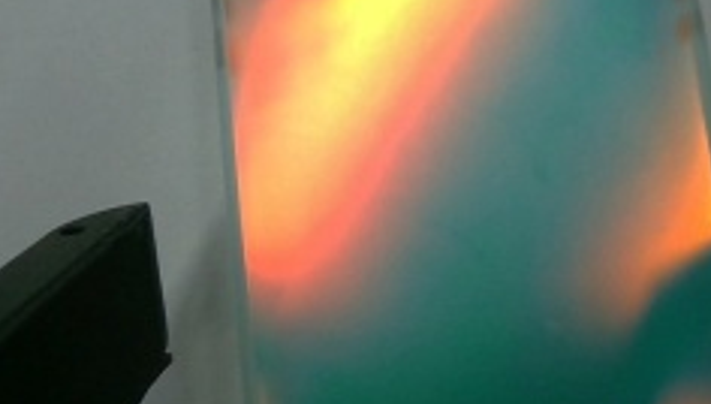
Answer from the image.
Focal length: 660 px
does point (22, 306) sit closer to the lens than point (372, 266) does Yes
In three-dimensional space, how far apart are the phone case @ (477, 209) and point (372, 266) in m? 0.017 m
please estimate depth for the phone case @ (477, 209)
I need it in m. 0.092 m
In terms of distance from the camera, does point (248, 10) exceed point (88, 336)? Yes
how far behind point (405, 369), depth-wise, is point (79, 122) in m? 0.028 m
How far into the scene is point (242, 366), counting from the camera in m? 0.096 m
